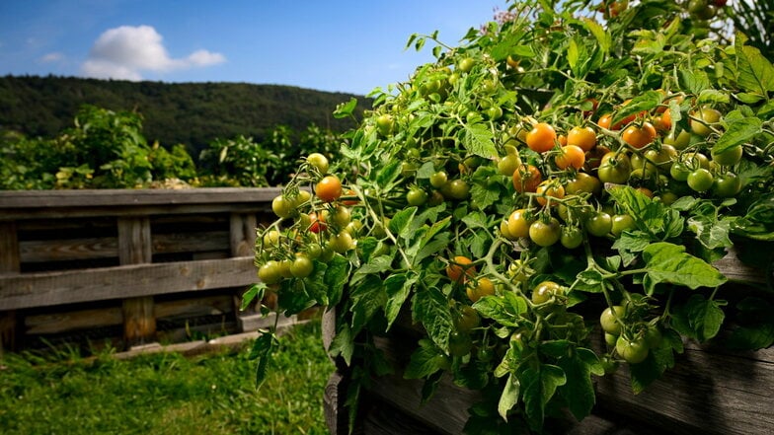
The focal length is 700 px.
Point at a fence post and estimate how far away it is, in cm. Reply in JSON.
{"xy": [136, 255], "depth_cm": 356.7}
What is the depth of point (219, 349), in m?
3.695
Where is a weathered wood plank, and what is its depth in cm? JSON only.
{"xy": [112, 247], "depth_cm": 354.0}
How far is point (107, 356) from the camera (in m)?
3.428
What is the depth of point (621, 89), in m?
1.511
